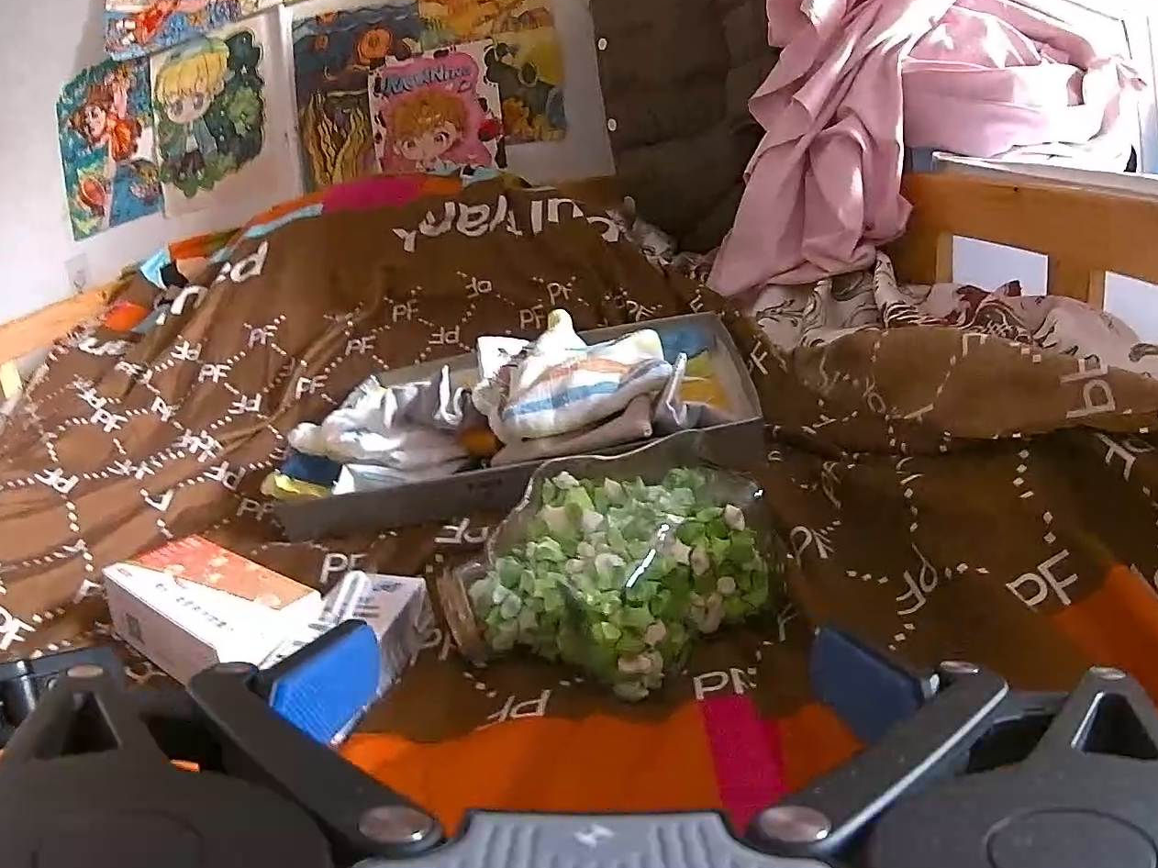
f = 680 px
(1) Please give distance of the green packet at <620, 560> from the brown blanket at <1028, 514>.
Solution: 187 mm
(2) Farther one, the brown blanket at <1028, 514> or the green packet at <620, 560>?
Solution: The green packet
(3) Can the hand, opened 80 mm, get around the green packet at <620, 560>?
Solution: No
